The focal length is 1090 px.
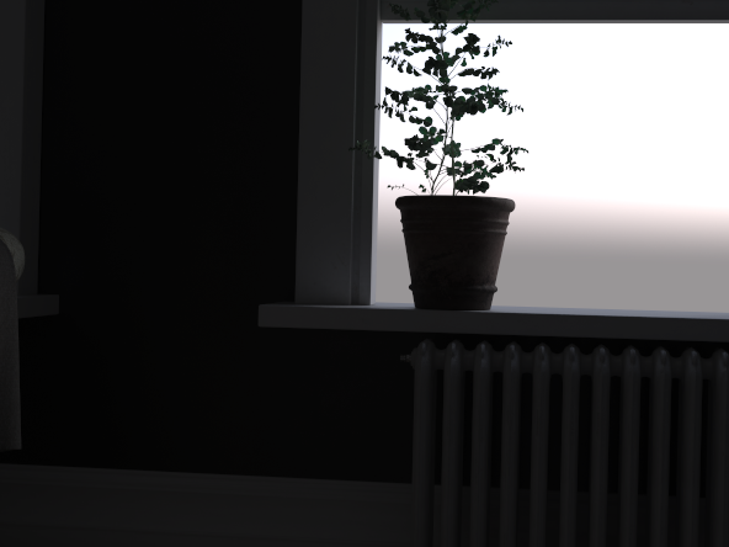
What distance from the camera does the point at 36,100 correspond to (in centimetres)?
376

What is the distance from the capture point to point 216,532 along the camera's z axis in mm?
3687

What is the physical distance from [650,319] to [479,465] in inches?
25.9

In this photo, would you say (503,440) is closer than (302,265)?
Yes

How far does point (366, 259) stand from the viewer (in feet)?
11.5

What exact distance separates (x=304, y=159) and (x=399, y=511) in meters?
1.18

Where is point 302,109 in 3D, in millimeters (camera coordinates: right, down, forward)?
(-197, -526, 3504)

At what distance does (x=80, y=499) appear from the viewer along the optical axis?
3.78 metres

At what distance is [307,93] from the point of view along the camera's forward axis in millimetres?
3501

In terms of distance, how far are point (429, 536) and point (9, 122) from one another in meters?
1.92

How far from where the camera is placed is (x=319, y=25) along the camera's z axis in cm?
349

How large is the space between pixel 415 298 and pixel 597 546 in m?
0.91

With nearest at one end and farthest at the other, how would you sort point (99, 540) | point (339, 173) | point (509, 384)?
point (509, 384), point (339, 173), point (99, 540)

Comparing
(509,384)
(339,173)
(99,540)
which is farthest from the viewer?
(99,540)

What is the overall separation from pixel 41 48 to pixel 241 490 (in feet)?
5.39

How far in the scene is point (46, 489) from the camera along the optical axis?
3799 mm

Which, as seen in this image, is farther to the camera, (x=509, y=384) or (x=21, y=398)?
(x=21, y=398)

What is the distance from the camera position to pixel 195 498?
3.70 meters

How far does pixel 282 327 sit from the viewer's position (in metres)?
3.36

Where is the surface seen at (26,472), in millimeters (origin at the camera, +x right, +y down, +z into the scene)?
(-1150, 679, 3825)

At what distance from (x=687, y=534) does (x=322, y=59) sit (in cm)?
182

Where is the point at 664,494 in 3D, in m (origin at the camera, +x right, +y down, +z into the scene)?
(0.85, 0.63, 3.07)
